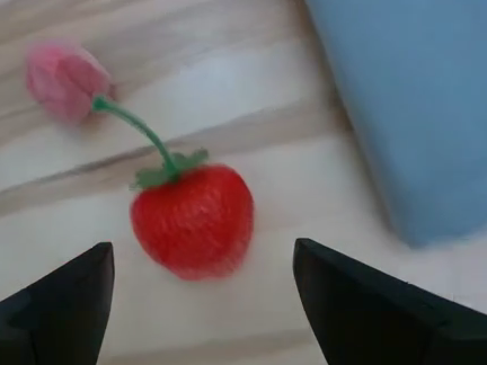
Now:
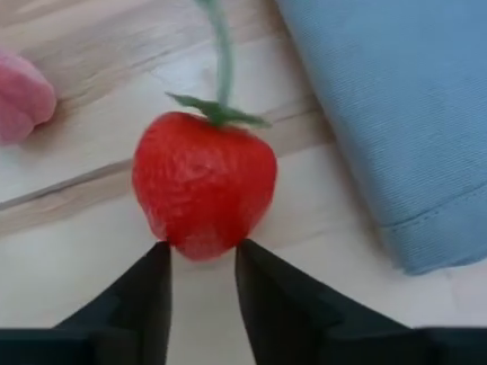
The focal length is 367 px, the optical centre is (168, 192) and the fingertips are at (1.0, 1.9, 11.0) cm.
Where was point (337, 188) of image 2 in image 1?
[353, 173]
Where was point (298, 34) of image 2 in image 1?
[325, 37]
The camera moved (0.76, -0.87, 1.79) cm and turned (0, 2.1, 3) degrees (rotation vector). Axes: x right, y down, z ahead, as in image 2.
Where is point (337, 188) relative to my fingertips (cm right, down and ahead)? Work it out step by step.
In image 1: (353, 173)
Lens distortion: small
Corrected for the turn = (353, 173) rotated by (0, -2.1, -3) degrees = (335, 164)
Parallax in y = 164 - 188 = -24 px
Pixels from centre = 164 - 192 = -28 px
Depth = (focal length × move down - pixels from centre × move ahead) / parallax = (367 × (-0.87) - (-28) × 1.79) / (-24) = (-319.29 - (-50.12)) / (-24) = -269.17 / (-24) = 11.2 cm
Right of the camera = (x - centre x) × depth / focal length = (337 - 168) × 11.2 / 367 = 5.2 cm
Down from the camera = (y - centre y) × depth / focal length = (188 - 192) × 11.2 / 367 = -0.1 cm
Offset = (right, down, depth) - fingertips = (5.2, -0.1, 11.2) - (1.0, 1.9, 11.0) = (4.2, -2.0, 0.2) cm
Is that point where the fingertips would close? no
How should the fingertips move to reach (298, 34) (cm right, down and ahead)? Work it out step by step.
In image 1: (325, 37)
Lens distortion: small
Corrected for the turn = (325, 37) rotated by (0, -2.1, -3) degrees = (301, 32)
Parallax in x = 301 - 298 = 3 px, too small to triangulate
Estimated depth ≈ 10.7 cm
Right of the camera = (x - centre x) × depth / focal length = (298 - 168) × 10.7 / 367 = 3.8 cm
Down from the camera = (y - centre y) × depth / focal length = (34 - 192) × 10.7 / 367 = -4.6 cm
Offset = (right, down, depth) - fingertips = (3.8, -4.6, 10.7) - (1.0, 1.9, 11.0) = (2.8, -6.5, -0.3) cm
Is that point where the fingertips would close? no
